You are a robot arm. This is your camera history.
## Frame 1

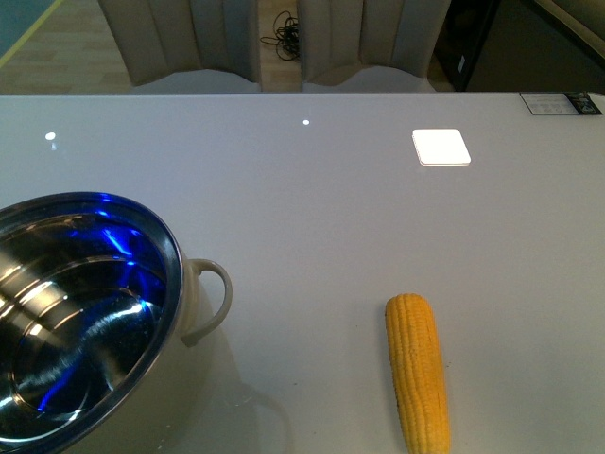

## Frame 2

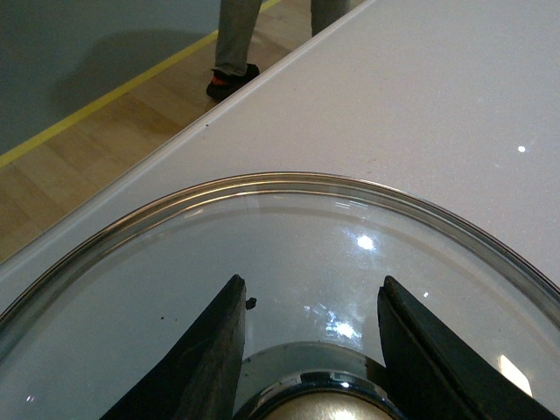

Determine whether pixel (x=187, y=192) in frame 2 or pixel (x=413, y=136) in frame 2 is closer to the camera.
Pixel (x=187, y=192) in frame 2
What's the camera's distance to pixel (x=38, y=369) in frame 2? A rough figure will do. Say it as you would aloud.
Five inches
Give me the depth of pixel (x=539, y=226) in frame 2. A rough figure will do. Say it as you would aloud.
Six inches
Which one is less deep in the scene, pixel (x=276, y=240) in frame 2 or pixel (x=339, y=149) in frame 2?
Pixel (x=276, y=240) in frame 2
